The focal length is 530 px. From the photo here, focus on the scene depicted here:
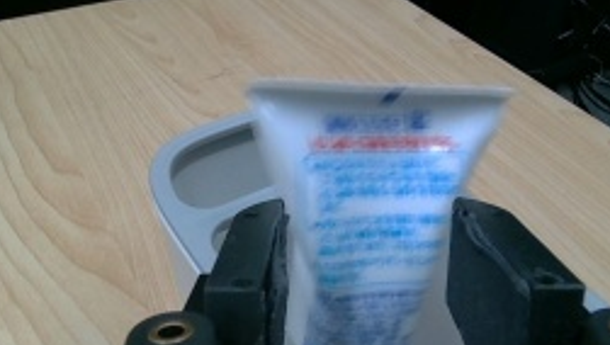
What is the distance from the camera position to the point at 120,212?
29.7 centimetres

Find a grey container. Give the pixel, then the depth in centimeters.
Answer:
[200,163], 17.3 centimeters

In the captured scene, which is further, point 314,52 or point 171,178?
point 314,52

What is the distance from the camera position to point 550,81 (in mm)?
1557

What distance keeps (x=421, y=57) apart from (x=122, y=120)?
0.244m

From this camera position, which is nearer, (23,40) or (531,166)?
(531,166)

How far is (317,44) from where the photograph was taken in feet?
1.475

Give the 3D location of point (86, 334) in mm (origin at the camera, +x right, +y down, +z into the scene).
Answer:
(-99, 74, 239)

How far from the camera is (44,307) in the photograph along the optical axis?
248 mm

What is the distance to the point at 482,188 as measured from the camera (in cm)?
32.6

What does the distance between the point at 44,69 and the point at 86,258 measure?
19.4 cm

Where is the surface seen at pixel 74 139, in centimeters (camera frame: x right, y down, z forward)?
(-14.6, -2.0, 34.2)

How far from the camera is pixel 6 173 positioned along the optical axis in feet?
1.037

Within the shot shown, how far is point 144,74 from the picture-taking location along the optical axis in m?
0.403

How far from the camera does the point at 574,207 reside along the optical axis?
1.038 ft

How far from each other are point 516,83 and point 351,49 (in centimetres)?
13.7

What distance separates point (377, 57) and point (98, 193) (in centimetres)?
24.8

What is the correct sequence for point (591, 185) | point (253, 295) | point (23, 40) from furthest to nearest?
point (23, 40) → point (591, 185) → point (253, 295)
